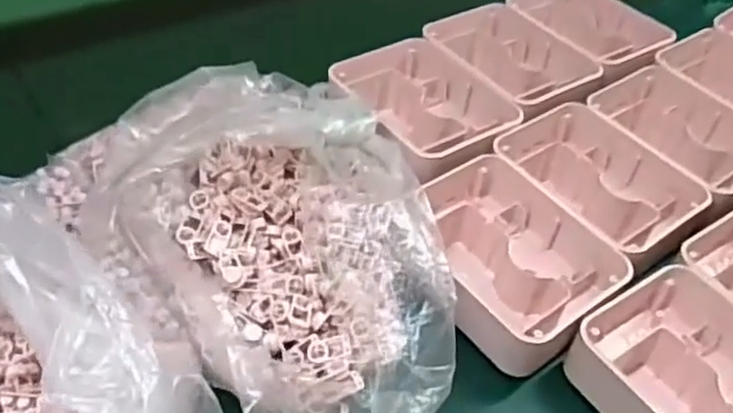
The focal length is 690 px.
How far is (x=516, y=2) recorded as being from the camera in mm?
622

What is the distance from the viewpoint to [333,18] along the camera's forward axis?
698mm

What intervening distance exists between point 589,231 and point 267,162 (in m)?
0.209

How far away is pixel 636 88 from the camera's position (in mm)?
569

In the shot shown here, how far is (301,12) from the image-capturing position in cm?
68.9

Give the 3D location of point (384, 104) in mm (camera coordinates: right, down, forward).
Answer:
(14, -79, 539)

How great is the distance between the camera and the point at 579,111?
0.519 metres

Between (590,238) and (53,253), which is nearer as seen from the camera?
(53,253)

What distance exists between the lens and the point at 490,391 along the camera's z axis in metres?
0.403

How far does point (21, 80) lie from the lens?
0.580m

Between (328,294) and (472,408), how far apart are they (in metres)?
0.108

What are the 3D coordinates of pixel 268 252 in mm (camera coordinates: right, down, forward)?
(-59, 28, 420)

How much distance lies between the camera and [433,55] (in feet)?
1.804

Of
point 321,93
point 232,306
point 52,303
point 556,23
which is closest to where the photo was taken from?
point 52,303

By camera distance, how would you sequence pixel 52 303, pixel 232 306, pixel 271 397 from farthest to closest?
pixel 232 306 → pixel 271 397 → pixel 52 303

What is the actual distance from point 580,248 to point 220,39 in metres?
0.406

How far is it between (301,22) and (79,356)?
473 mm

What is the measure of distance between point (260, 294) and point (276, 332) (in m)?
0.025

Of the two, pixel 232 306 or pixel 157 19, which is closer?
pixel 232 306

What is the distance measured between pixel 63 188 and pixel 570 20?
0.455 metres

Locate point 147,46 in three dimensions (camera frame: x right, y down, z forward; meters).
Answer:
(-0.200, -0.146, 0.640)

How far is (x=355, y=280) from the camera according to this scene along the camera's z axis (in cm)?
40.1

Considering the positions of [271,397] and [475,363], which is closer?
[271,397]
